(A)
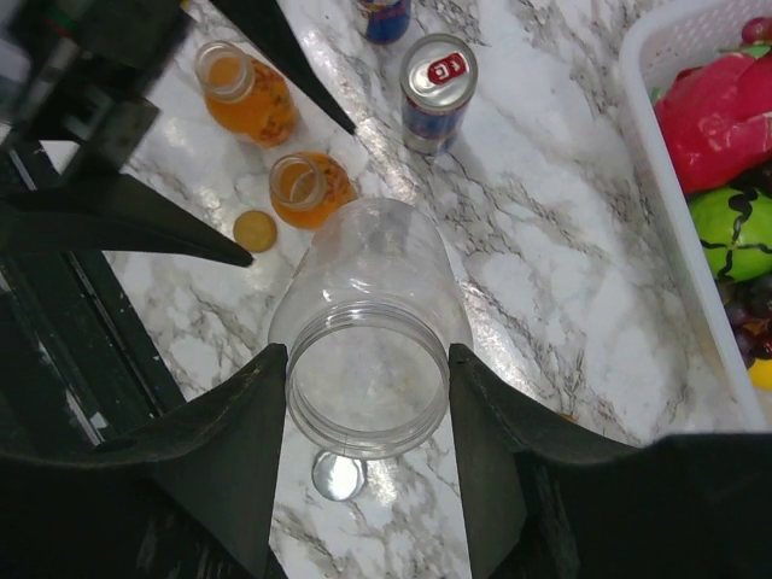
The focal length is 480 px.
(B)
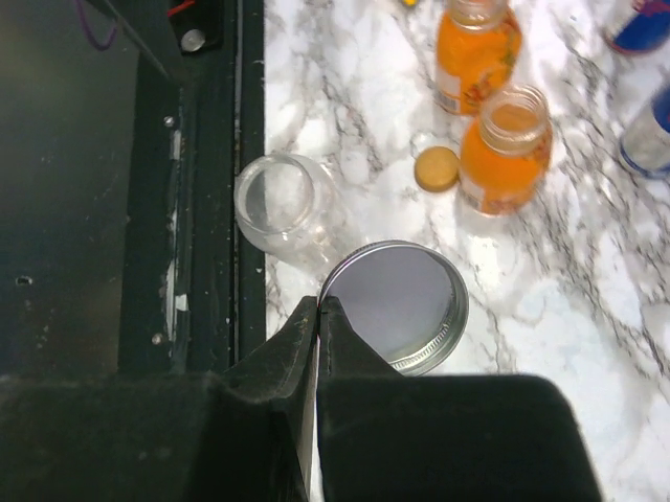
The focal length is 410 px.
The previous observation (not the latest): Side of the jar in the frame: left.
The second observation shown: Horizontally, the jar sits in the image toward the right.
